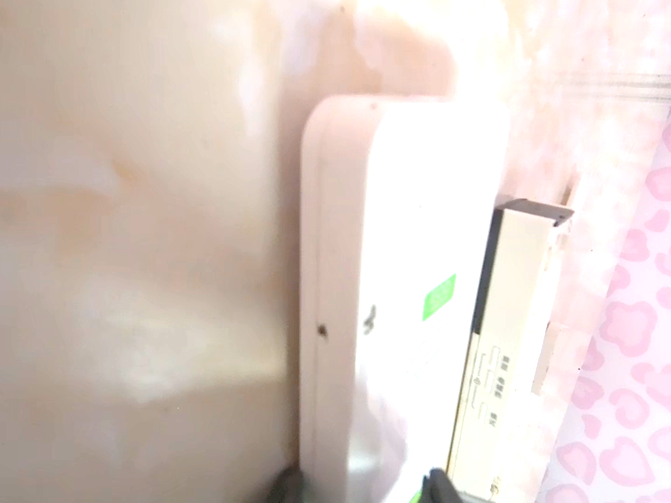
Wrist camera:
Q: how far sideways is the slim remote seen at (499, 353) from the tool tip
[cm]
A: right 5.9 centimetres
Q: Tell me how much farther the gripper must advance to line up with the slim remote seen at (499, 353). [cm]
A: roughly 6.8 centimetres
